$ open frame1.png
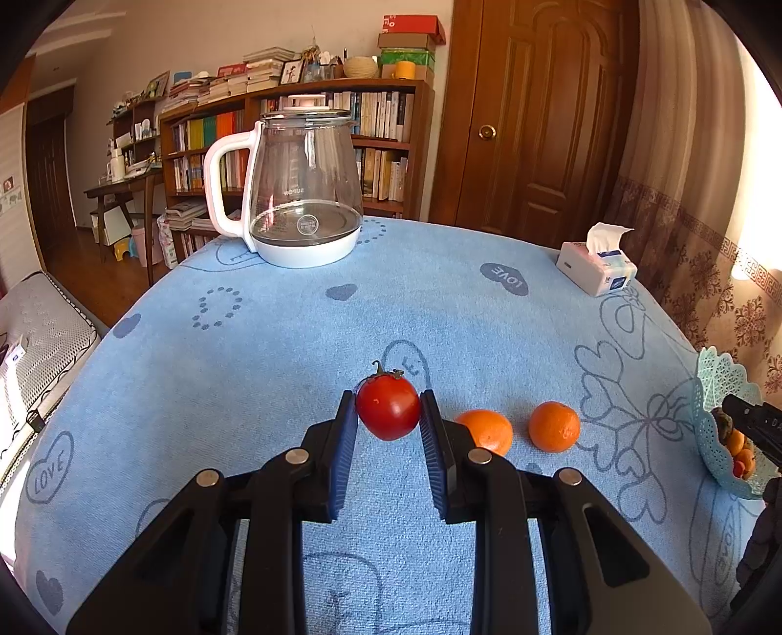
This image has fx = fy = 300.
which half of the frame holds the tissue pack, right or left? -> Right.
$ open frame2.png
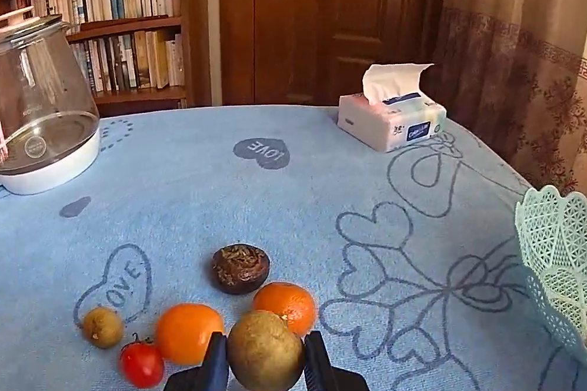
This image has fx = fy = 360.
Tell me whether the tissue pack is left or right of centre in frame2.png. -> Right.
